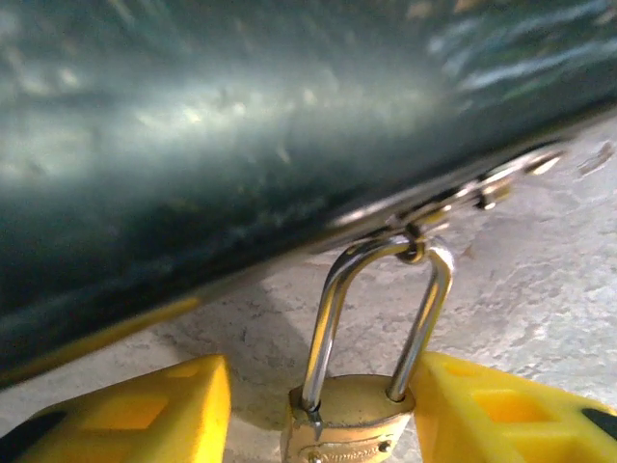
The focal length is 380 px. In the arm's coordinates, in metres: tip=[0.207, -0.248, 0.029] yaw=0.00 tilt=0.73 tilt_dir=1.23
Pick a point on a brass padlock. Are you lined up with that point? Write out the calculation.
Brass padlock: pixel (349, 426)
Spot straight below the gripper: (318, 374)
Gap right in the image ≈ 0.005 m
Gap up in the image ≈ -0.010 m
Image right, in the arm's axes = (cos(yaw), sin(yaw)) = (cos(0.00), sin(0.00)) = (1.000, 0.000)
Image up, in the arm's axes = (-sin(yaw), cos(yaw)) = (0.000, 1.000)
Move = gap right × image right + gap up × image up = 0.005 × (1.000, 0.000) + (-0.010) × (0.000, 1.000) = (0.005, -0.010) m
Target = tip + move = (0.207, -0.248) + (0.005, -0.010) = (0.212, -0.258) m
Length of the move = √(0.005² + (-0.010)²) = 0.011 m
Lined up (within 0.02 m)? 0.011 < 0.02, so yes
